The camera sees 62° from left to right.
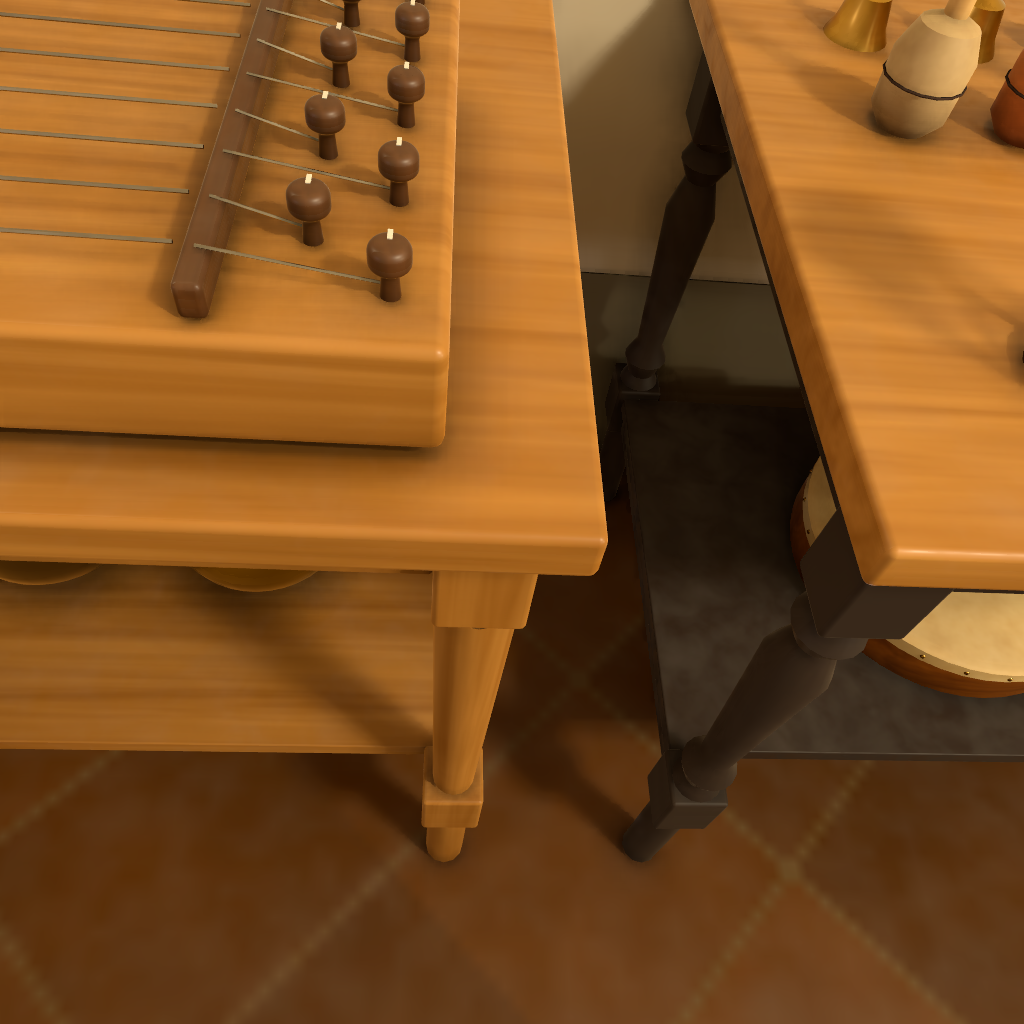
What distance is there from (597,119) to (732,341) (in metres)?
0.370

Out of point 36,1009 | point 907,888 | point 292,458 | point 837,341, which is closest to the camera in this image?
point 292,458

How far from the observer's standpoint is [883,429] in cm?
43.3

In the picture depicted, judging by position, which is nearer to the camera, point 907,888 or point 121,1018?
point 121,1018

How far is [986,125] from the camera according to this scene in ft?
2.046

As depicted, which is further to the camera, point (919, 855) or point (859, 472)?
point (919, 855)

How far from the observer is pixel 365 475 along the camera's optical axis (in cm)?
38.3

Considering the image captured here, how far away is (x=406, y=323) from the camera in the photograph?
342 mm

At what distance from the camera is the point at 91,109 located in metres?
0.405

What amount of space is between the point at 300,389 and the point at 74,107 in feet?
0.641

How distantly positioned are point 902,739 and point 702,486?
349mm

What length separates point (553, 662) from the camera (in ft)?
3.711

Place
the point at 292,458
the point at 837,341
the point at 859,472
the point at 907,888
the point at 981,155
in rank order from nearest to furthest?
the point at 292,458
the point at 859,472
the point at 837,341
the point at 981,155
the point at 907,888

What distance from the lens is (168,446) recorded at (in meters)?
0.382

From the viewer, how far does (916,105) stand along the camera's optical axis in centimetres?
57.3

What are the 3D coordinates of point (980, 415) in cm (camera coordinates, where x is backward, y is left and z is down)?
(-44.6, -24.6, -5.1)

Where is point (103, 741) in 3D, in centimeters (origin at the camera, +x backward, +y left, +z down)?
(-77.7, 37.4, 21.0)

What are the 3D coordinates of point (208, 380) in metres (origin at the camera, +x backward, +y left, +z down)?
(-0.344, 0.123, -0.053)

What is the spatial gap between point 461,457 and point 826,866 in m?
0.861

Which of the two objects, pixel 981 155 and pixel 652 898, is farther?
pixel 652 898

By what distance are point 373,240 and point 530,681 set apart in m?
0.852

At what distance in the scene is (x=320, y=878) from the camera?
3.116ft

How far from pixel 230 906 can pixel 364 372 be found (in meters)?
0.798
